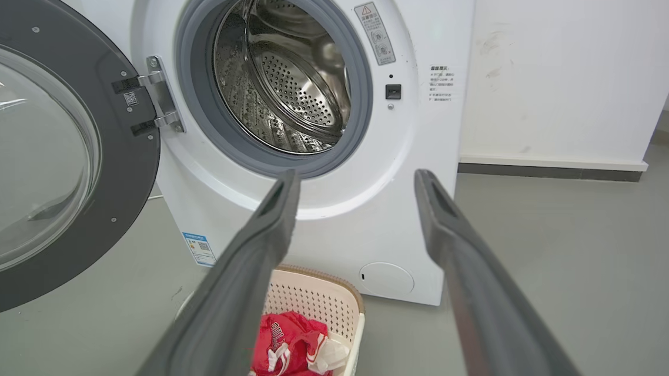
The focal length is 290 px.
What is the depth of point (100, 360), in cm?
58.5
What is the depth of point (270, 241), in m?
0.09
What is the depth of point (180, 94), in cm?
52.5
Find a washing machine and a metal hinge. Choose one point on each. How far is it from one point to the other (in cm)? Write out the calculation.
Washing machine: pixel (201, 71), depth ~ 52.5 cm
Metal hinge: pixel (154, 81), depth ~ 50.1 cm
Offset in the image plane ~ 7.5 cm
Depth offset = 52.5 - 50.1 = 2.4 cm
Total distance = sqrt(offset in the image plane**2 + depth offset**2) = sqrt(7.5**2 + 2.4**2) = 7.9 cm
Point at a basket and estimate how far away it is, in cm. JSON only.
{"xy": [310, 292], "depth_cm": 58.7}
